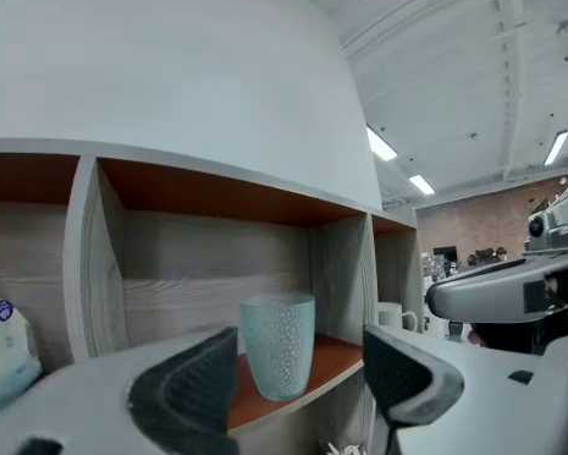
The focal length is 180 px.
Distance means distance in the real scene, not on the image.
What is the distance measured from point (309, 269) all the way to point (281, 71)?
503 millimetres

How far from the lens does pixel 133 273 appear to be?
188 millimetres

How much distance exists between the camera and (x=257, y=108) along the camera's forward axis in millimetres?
343

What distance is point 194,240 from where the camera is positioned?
0.240m

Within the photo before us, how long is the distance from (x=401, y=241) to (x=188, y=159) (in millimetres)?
487

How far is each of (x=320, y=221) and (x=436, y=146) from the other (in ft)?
10.870

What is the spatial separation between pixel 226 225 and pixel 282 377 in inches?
8.18

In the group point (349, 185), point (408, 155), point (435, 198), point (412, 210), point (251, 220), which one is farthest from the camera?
point (435, 198)

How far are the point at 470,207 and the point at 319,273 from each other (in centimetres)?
529.5

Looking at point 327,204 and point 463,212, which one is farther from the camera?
point 463,212

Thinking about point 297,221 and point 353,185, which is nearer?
point 297,221

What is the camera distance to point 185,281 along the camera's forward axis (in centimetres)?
22.2

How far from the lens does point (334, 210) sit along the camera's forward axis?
24.4 cm

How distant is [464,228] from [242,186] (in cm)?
537.4

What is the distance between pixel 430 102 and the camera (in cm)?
153.3

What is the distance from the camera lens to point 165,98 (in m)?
0.240

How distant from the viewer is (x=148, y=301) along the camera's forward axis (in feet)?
0.627

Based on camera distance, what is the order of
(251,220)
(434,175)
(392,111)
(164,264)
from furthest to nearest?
(434,175) > (392,111) > (251,220) > (164,264)

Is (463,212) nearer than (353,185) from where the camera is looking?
No

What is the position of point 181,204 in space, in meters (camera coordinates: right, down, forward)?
(-0.116, -0.026, 0.197)

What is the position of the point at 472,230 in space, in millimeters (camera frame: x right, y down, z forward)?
(4455, 4, 3145)

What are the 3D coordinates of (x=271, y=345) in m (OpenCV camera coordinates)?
(-0.012, 0.101, 0.140)

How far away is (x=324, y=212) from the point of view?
25.1 centimetres
